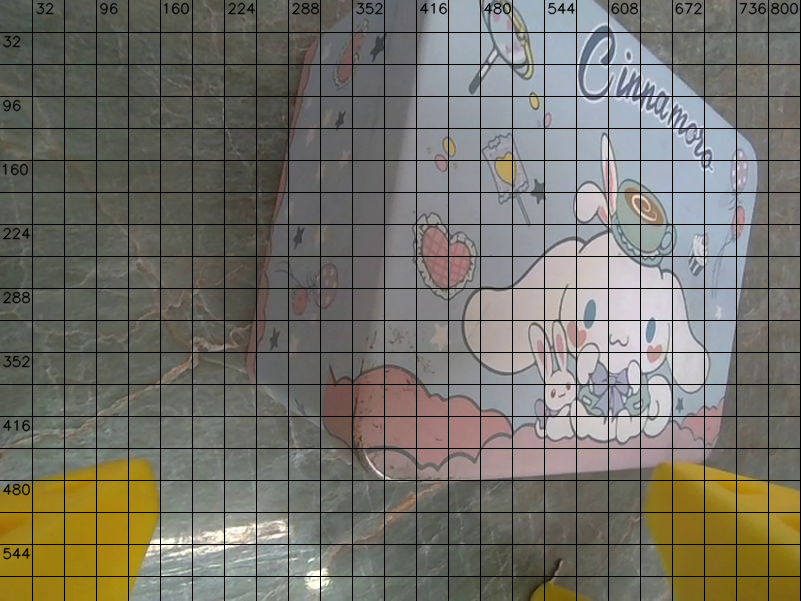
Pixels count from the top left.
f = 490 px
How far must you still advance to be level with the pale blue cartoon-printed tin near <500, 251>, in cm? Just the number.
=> 4.2
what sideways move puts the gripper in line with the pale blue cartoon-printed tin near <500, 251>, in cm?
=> 2.4 right
